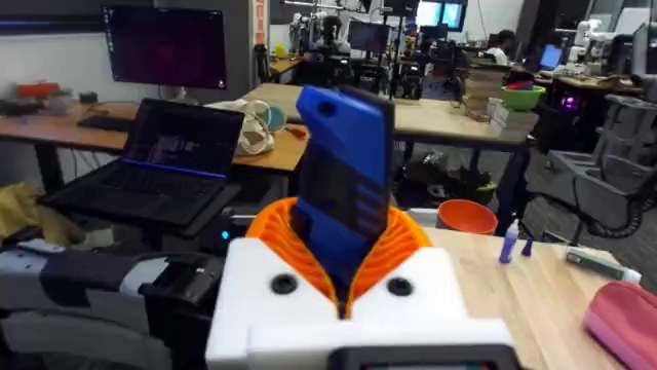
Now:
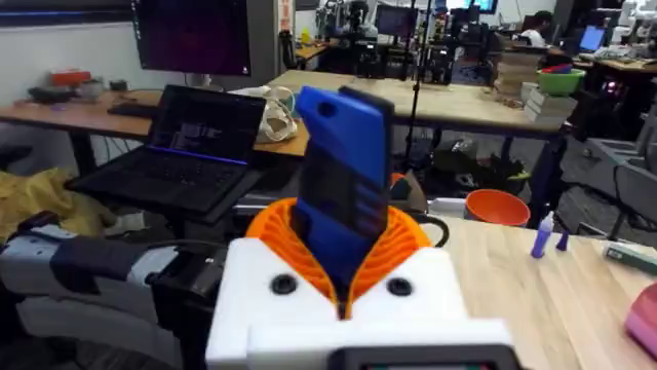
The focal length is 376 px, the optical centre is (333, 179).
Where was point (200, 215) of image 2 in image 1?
[179, 228]
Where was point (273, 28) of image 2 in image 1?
[248, 42]
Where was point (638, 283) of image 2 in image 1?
[594, 284]
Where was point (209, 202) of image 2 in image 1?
[189, 215]
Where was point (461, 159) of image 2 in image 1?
[432, 171]
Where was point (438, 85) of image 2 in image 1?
[409, 100]
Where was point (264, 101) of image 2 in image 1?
[242, 114]
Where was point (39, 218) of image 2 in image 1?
[25, 232]
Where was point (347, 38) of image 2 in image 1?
[321, 53]
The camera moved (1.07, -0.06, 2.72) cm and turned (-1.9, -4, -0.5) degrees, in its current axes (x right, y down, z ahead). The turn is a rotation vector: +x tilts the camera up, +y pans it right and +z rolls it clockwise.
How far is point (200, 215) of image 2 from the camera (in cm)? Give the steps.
Same point in image 1: (179, 228)
Lens distortion: small
Without the rotation = (179, 228) rotated by (1.9, 4, 0.5) degrees = (209, 213)
Parallax in x = 209 - 200 = 9 px, too small to triangulate
Estimated depth ~ 78.9 cm
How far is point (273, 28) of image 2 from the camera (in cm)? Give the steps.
Same point in image 1: (248, 42)
Lens distortion: small
Without the rotation = (248, 42) rotated by (1.9, 4, 0.5) degrees = (276, 29)
Parallax in x = 276 - 273 = 3 px, too small to triangulate
Estimated depth ~ 251.3 cm
